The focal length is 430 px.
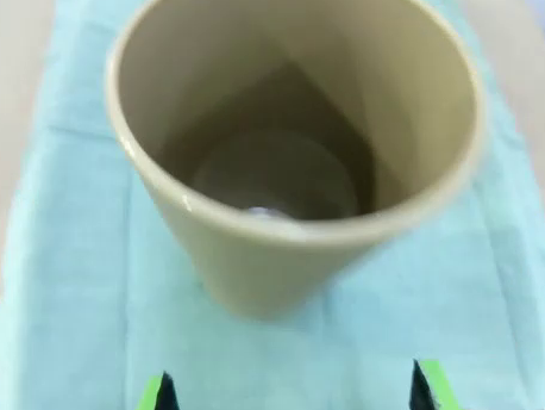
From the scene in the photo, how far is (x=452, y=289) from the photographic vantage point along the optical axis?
234 mm

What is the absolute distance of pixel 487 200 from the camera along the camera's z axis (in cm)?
25.3

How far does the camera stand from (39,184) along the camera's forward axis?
22.2cm

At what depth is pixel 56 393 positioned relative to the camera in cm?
17.8

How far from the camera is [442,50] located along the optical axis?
0.108 meters

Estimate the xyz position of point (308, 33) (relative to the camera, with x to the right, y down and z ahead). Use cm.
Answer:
(1.2, -5.6, 13.3)

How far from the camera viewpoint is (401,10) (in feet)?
0.374

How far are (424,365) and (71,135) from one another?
0.227m

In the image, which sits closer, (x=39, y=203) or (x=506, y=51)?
(x=39, y=203)

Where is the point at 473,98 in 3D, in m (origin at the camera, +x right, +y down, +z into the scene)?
(0.049, -0.027, 0.098)

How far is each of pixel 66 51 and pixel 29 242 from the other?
142 mm

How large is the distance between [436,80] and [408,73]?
0.012 m

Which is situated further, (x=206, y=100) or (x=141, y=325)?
(x=141, y=325)

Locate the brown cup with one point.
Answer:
[292, 144]

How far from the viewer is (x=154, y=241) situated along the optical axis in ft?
0.759

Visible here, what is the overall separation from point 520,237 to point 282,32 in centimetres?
19.5

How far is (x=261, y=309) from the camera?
18.3 cm

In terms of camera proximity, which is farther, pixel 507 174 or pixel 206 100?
pixel 507 174
